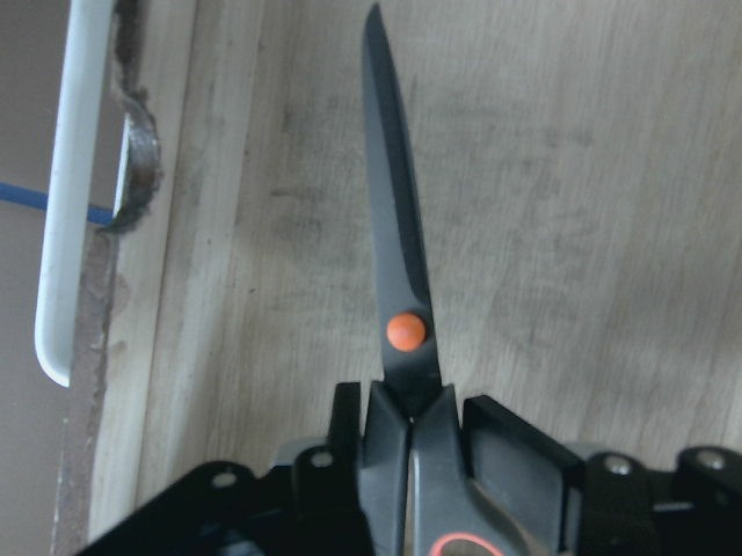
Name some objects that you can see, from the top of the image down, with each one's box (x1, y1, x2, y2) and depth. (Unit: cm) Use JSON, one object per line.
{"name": "white plastic handle", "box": [35, 0, 114, 387], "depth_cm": 18.4}
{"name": "blue cable", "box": [0, 182, 112, 226], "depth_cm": 31.1}

